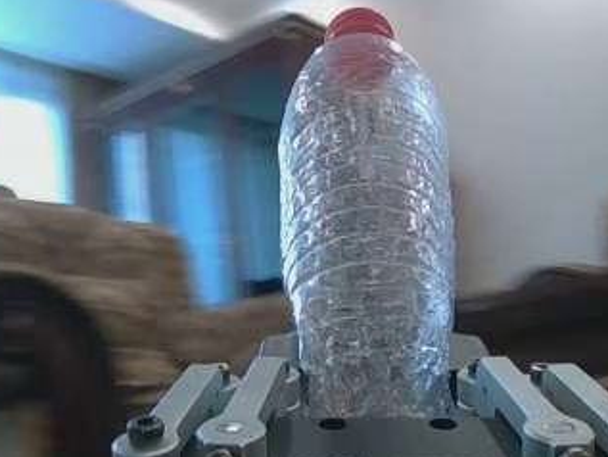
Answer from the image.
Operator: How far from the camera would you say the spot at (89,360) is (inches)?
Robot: ~49 inches
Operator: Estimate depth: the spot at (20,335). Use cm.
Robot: ~116 centimetres
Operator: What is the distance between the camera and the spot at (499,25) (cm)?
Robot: ~327 centimetres
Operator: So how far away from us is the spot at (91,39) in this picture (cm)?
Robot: ~405 centimetres
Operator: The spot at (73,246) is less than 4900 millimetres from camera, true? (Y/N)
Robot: Y
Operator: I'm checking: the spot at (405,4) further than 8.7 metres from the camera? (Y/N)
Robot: N
